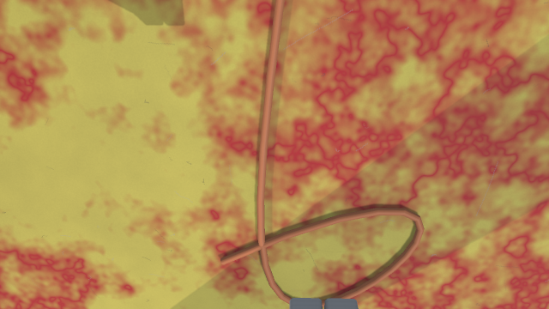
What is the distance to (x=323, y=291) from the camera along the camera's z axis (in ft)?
0.885

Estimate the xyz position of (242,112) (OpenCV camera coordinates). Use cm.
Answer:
(-1.7, -2.2, 22.3)

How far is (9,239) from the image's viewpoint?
10.49 inches

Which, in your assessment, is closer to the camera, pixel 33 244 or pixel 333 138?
pixel 333 138

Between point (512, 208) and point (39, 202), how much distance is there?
281 millimetres

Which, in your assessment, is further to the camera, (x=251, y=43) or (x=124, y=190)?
(x=124, y=190)

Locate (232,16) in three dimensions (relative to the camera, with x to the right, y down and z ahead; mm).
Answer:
(-21, -68, 203)

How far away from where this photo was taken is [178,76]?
0.217 metres

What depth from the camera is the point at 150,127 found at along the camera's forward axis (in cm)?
22.9

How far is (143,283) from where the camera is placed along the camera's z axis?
275 millimetres

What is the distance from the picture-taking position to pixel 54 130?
0.233 metres

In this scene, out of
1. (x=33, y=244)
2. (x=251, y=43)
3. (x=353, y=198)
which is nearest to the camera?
(x=251, y=43)

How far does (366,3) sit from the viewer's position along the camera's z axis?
0.648ft

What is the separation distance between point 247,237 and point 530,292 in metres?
0.182

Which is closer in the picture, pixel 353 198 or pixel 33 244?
pixel 353 198

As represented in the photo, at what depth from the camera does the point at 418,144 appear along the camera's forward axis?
225 mm

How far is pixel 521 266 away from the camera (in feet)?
0.832

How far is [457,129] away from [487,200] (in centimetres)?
4.9

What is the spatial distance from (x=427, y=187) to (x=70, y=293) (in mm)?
243

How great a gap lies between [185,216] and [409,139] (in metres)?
0.138

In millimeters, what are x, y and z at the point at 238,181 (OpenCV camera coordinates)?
(-21, 16, 240)

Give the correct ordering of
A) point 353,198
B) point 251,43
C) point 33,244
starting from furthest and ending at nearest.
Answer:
point 33,244 → point 353,198 → point 251,43

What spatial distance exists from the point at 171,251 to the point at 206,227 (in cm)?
3.0
